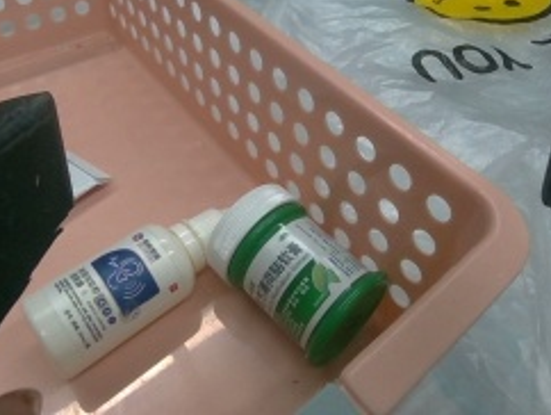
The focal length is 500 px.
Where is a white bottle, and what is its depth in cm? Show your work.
Position in the image: (105, 299)
Edge pixels: (112, 247), (155, 317)
Size in pixels = √((155 - 112)² + (317 - 247)²) = 82 px
True size ≈ 2.9 cm
Depth = focal length · true size / size in pixels = 500 · 2.9 / 82 = 17.7 cm
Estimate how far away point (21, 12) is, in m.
0.286
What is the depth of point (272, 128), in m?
0.204
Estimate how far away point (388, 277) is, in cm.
17.5
